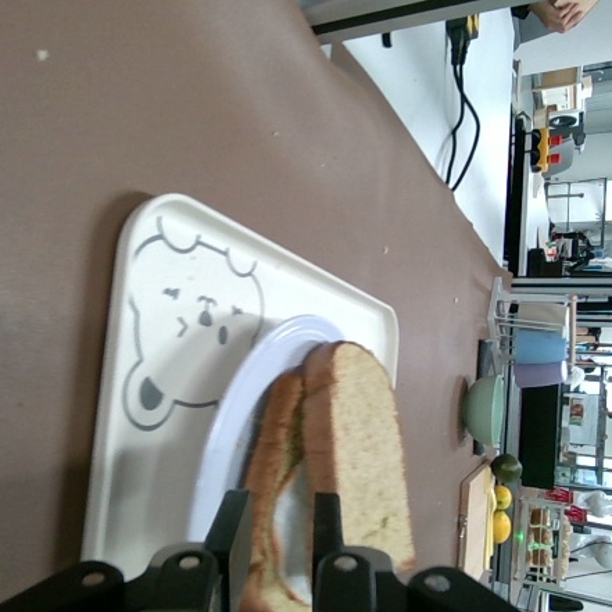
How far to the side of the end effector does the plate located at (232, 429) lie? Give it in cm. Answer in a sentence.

The left/right gap between the gripper fingers and the plate located at (232, 429) measures 3.1 cm left.

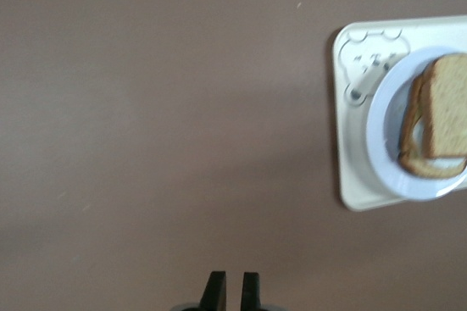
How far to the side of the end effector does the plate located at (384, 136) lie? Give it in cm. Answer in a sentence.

The left/right gap between the gripper fingers and the plate located at (384, 136) measures 20.1 cm right.

